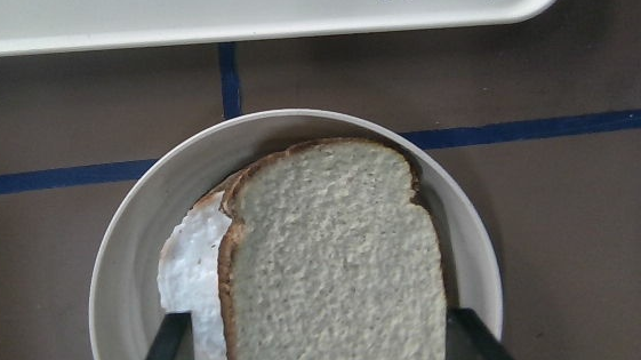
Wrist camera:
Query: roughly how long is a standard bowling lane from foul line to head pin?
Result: It's about 18.3 meters, or 60 feet.
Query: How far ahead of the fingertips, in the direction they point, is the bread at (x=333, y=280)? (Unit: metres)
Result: 0.075 metres.
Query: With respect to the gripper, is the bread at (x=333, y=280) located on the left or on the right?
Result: Right.
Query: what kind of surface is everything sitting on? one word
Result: Tile
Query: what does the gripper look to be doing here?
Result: It seems to be picking up or placing bread, possibly to make a sandwich.
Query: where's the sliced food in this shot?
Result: The bread slices are inside a round white bowl.
